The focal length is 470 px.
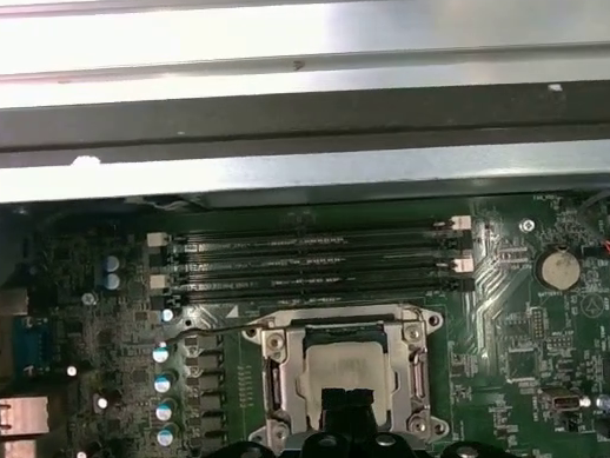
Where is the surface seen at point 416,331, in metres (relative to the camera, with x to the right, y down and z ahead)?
(0.056, 0.051, 0.232)

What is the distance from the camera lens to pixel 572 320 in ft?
0.782

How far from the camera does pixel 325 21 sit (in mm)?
269

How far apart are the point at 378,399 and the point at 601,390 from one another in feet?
0.389

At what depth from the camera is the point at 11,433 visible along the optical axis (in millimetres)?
211

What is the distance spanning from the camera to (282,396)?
0.232 m

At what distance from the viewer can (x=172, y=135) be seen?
9.2 centimetres

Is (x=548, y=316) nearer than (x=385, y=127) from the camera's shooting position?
No

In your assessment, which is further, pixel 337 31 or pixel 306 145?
pixel 337 31

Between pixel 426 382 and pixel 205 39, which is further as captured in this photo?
pixel 205 39

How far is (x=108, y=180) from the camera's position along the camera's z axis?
93 mm

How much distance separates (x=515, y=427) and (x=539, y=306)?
0.064 meters

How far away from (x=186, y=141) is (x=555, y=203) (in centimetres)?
21.3

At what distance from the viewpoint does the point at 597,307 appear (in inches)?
9.39

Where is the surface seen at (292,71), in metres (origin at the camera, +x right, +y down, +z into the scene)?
(-0.007, -0.092, 0.272)

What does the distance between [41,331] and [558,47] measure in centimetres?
32.3

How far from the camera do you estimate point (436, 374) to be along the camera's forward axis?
238 mm

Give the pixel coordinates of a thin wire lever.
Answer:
[220, 330]
